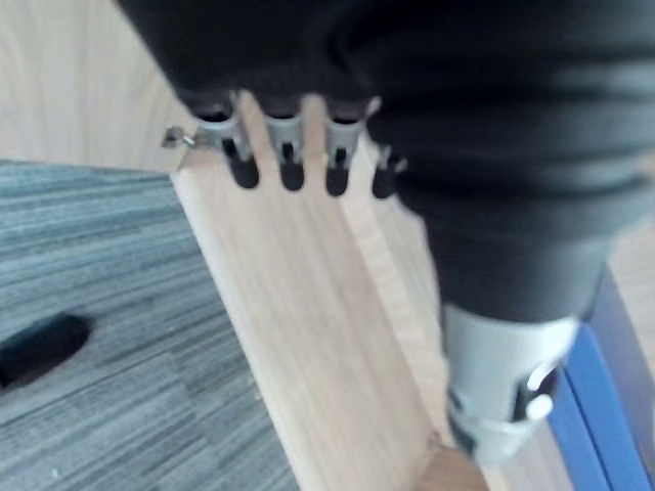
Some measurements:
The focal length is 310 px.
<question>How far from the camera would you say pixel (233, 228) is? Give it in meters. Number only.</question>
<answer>0.61</answer>
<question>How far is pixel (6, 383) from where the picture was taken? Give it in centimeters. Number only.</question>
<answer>40</answer>
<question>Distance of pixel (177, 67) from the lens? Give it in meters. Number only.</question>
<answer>0.06</answer>
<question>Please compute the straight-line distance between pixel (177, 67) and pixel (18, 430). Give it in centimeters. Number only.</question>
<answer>61</answer>
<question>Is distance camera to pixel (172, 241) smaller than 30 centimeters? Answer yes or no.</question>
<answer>No.</answer>
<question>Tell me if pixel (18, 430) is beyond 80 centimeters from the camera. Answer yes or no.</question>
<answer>No.</answer>
